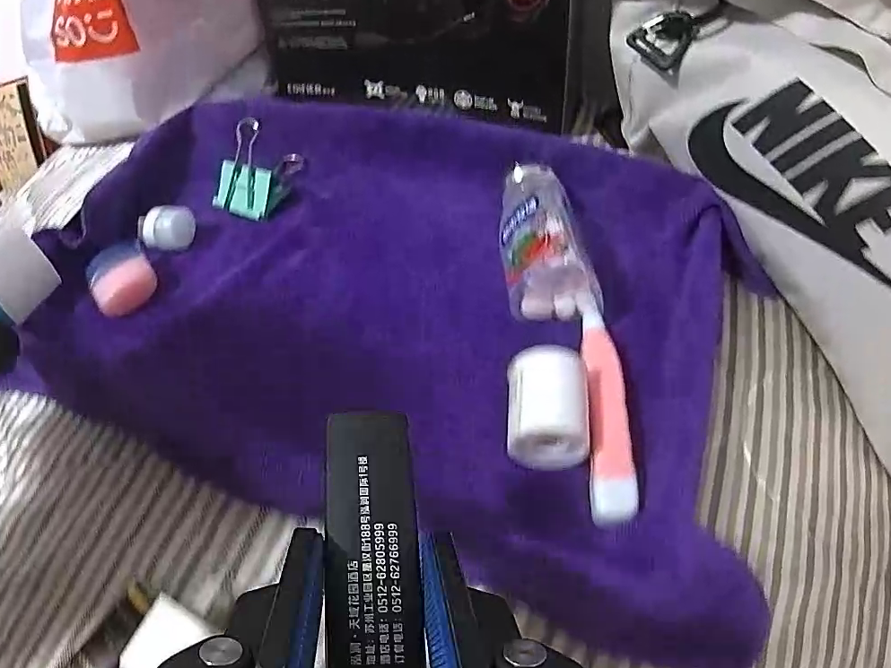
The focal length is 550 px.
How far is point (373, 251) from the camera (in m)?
0.255
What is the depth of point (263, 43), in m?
0.333
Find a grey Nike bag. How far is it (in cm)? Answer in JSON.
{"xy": [777, 69], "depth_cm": 15.2}
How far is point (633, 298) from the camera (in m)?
0.221
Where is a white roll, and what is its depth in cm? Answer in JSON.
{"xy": [548, 425], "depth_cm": 16.8}
